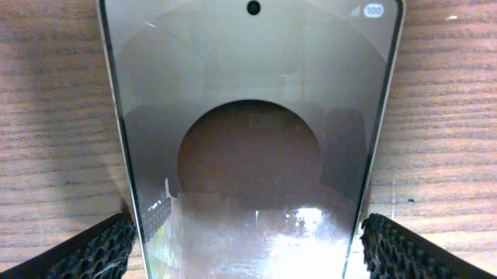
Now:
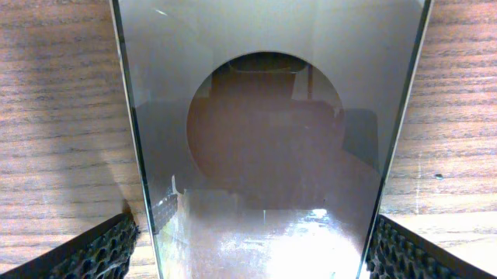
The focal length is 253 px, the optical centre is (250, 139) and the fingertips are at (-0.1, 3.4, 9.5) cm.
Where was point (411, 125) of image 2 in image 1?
[384, 156]
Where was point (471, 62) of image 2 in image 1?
[435, 102]
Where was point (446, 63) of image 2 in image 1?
[413, 103]
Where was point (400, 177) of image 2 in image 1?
[376, 203]
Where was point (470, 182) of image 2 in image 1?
[439, 206]
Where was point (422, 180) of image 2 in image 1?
[396, 205]
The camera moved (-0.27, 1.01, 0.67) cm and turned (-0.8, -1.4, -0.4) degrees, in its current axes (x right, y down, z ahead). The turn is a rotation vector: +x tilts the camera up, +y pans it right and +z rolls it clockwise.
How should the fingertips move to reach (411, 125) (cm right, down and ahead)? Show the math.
Same point in image 1: (384, 156)
Lens distortion: small
With the camera's turn undone = (384, 156) rotated by (0.8, 1.4, 0.4) degrees = (392, 154)
Disparity in y = 154 − 125 = 29 px
Pixels from centre = 154 − 139 = 15 px
Depth = (focal length × move down − pixels from centre × move ahead) ÷ disparity = (253 × 1.01 − 15 × 0.67) ÷ 29 = (255.53 − 10.05) ÷ 29 = 245.48 ÷ 29 = 8.5 cm
Right of the camera = (x − centre x) × depth ÷ focal length = (411 − 250) × 8.5 ÷ 253 = 5.4 cm
Down from the camera = (y − centre y) × depth ÷ focal length = (125 − 139) × 8.5 ÷ 253 = -0.5 cm
From the fingertips = (right, down, depth) − fingertips = (5.4, -0.5, 8.5) − (-0.1, 3.4, 9.5) = (5.5, -3.9, -1.0) cm
Is that point where the fingertips would close? no
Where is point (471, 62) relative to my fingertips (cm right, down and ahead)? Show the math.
Same point in image 1: (435, 102)
Lens distortion: small
With the camera's turn undone = (435, 102) rotated by (0.8, 1.4, 0.4) degrees = (445, 99)
Disparity in y = 99 − 62 = 37 px
Pixels from centre = 99 − 139 = -40 px
Depth = (focal length × move down − pixels from centre × move ahead) ÷ disparity = (253 × 1.01 − (-40) × 0.67) ÷ 37 = (255.53 − (-26.8)) ÷ 37 = 282.33 ÷ 37 = 7.6 cm
Right of the camera = (x − centre x) × depth ÷ focal length = (471 − 250) × 7.6 ÷ 253 = 6.6 cm
Down from the camera = (y − centre y) × depth ÷ focal length = (62 − 139) × 7.6 ÷ 253 = -2.3 cm
From the fingertips = (right, down, depth) − fingertips = (6.6, -2.3, 7.6) − (-0.1, 3.4, 9.5) = (6.7, -5.7, -1.9) cm
Is that point where the fingertips would close? no
